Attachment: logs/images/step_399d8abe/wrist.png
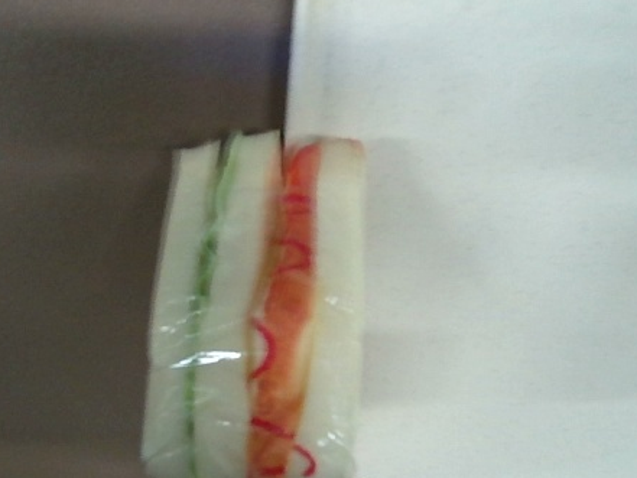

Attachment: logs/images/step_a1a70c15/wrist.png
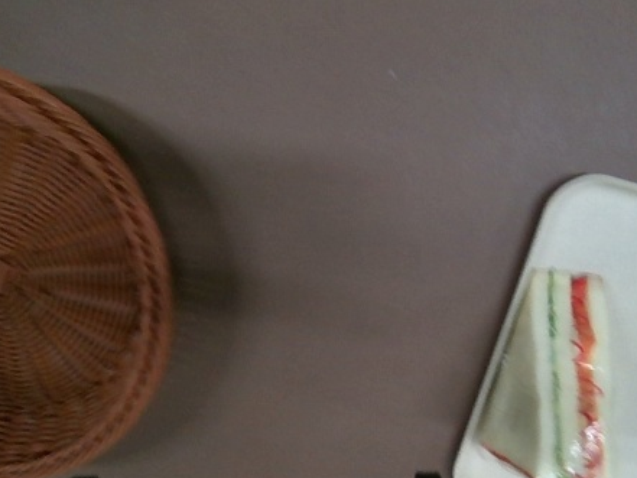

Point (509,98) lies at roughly 37.4 cm from the camera.
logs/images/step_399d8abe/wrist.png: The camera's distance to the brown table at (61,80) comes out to 17.0 cm.
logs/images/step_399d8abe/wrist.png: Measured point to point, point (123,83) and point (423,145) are 9.2 cm apart.
